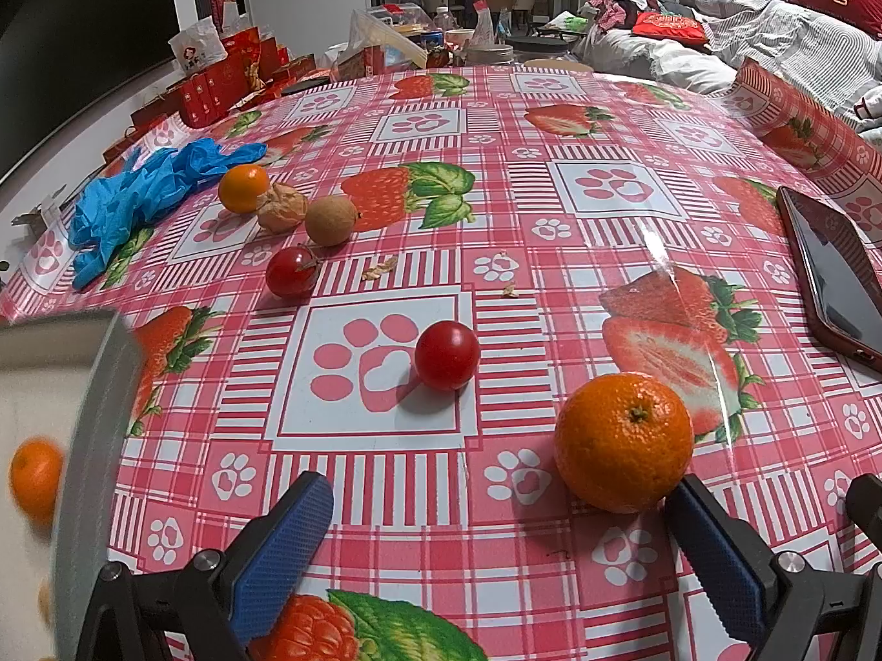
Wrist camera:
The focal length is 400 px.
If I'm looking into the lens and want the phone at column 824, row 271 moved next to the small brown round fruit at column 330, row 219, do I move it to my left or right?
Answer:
Right.
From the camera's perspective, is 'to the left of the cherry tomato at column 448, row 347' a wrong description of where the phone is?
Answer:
Yes.
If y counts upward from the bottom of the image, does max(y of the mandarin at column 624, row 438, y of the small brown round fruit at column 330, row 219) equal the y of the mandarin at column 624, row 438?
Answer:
No.
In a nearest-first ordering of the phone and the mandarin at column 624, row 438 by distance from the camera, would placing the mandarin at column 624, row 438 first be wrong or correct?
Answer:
Correct.
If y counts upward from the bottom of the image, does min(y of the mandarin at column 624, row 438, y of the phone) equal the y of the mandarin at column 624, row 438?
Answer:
Yes.
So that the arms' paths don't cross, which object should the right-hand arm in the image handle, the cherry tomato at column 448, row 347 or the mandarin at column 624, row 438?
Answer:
The mandarin.
